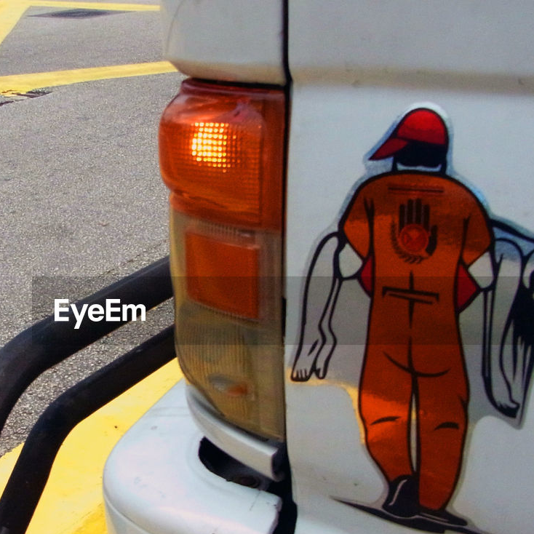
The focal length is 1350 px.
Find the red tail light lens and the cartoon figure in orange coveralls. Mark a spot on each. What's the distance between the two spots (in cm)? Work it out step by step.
Red tail light lens: pixel (228, 245), depth ≈ 140.6 cm
Cartoon figure in orange coveralls: pixel (422, 311), depth ≈ 128.4 cm
Difference in the image plane ≈ 19.2 cm
Depth difference = 140.6 - 128.4 = 12.2 cm
Straight-line distance = √(difference in the image plane² + depth difference²) = √(19.2² + 12.2²) = 22.7 cm
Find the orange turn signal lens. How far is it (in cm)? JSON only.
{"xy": [224, 152], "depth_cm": 137.0}
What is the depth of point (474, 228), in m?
1.232
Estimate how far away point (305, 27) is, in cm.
127.1
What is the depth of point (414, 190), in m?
1.256
